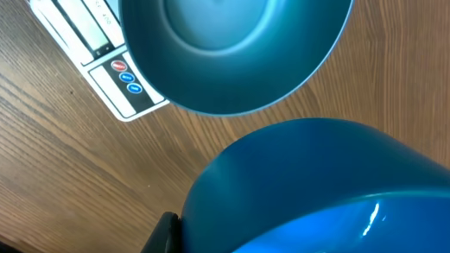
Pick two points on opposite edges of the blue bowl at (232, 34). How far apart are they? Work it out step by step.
Actual span ≈ 15.8 cm
Edges: (127, 44), (335, 44)
Span in the image = 335 - 127 = 208 px
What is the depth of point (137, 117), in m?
0.337
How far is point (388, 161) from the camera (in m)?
0.064
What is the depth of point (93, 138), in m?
0.341
